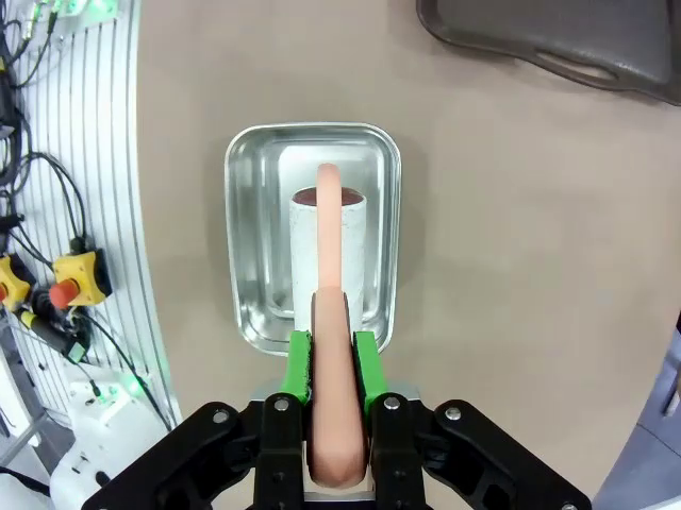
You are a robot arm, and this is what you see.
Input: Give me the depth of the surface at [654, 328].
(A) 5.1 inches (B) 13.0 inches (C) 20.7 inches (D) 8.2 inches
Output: B
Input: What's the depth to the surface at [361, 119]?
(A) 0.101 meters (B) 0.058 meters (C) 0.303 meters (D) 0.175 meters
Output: C
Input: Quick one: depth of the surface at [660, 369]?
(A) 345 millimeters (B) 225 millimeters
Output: A
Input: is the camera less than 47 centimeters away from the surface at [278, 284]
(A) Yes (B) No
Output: A
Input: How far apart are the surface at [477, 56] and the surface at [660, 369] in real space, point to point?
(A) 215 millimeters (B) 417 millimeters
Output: B
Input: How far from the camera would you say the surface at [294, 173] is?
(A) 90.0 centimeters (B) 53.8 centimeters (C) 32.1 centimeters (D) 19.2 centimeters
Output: C
